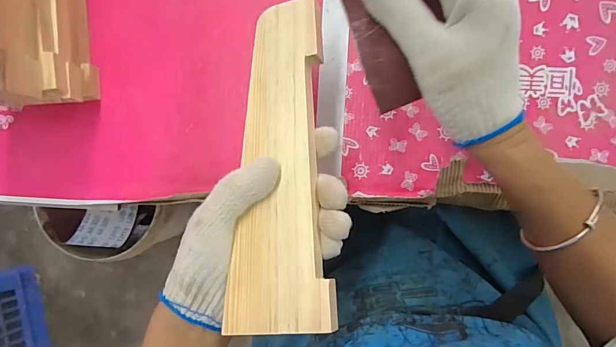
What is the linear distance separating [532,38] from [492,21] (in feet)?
0.623

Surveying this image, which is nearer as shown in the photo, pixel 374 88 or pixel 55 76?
pixel 374 88

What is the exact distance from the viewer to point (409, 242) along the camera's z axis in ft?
1.482

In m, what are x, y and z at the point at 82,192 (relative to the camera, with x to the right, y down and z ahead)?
(-0.235, 0.020, 0.414)

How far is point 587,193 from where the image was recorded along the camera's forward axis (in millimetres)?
266

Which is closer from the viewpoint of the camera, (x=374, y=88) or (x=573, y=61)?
(x=374, y=88)

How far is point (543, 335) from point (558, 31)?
0.303 m

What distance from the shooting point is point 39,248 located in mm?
1203

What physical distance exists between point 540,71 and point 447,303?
0.246 meters

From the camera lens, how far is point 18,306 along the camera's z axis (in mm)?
1171

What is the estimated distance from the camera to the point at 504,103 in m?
0.241

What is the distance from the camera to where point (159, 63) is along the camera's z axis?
16.13 inches

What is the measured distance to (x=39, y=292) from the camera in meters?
1.214

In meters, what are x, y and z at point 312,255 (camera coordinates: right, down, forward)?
(0.003, 0.054, 0.246)

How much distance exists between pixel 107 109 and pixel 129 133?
0.033 m

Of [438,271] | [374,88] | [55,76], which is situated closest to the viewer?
[374,88]

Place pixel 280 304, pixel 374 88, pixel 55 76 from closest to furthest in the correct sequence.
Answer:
1. pixel 280 304
2. pixel 374 88
3. pixel 55 76

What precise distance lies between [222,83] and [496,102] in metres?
0.264

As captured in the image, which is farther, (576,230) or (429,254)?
(429,254)

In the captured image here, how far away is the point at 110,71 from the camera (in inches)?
16.26

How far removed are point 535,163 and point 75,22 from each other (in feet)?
1.416

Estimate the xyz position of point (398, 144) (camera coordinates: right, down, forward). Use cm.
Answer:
(9.1, -2.8, 37.3)

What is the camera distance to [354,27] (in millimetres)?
268
